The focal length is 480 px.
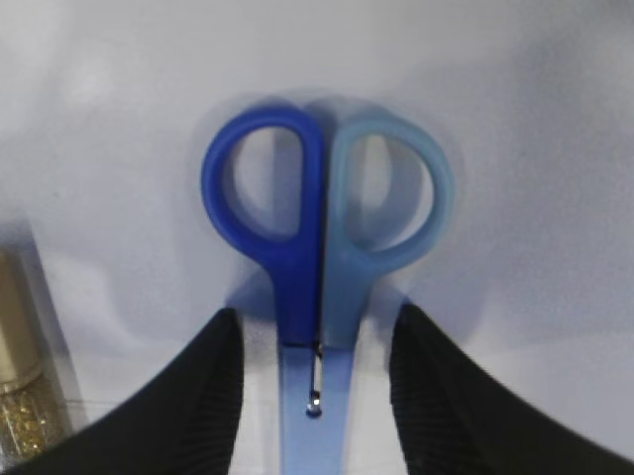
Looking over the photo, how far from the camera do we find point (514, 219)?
107 mm

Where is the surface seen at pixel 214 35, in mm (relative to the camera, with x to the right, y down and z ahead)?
(-21, -37, 97)

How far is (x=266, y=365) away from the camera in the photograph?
124 mm

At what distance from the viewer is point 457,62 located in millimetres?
97

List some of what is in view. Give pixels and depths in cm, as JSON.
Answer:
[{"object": "scissors", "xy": [302, 267], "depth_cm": 10.8}]

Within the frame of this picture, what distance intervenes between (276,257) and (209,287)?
20mm

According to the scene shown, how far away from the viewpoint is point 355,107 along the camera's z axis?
10.0 centimetres

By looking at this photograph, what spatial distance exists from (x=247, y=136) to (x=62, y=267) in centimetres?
5.6

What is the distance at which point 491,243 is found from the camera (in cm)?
11.0

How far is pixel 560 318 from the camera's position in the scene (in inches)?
4.54

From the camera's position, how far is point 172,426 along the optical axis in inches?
2.80

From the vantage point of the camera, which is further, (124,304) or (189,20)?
(124,304)

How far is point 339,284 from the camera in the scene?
108 mm

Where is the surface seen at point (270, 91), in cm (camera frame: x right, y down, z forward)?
(-1.0, -2.6, 10.0)

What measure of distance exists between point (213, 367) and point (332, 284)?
1.25 inches

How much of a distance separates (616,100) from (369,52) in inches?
1.97

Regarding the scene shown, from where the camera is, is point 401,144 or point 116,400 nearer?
point 401,144
